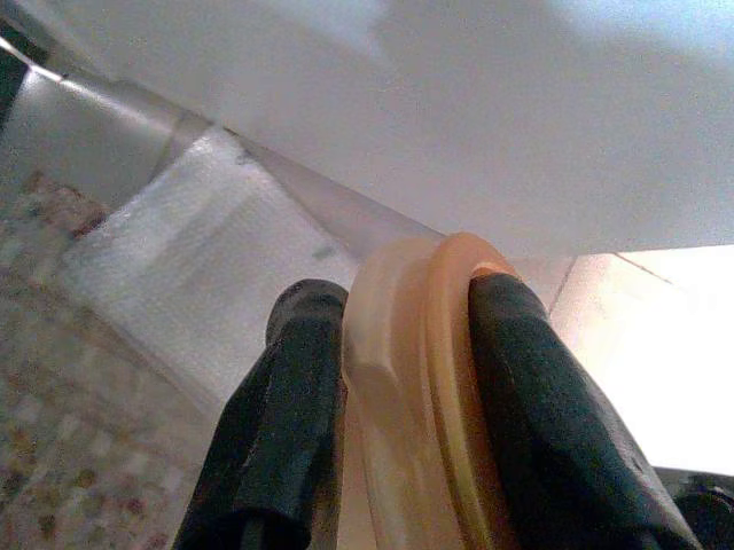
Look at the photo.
Next: point column 393, row 507 or point column 70, row 267, which is closer to the camera? point column 393, row 507
Answer this for the image: point column 146, row 486 closer to the camera than point column 696, row 154? no
Which one is less deep in the scene, point column 486, row 511 or point column 252, row 189? point column 486, row 511
How far from point column 486, row 511 is point column 53, row 232? [cm] 72.3 cm
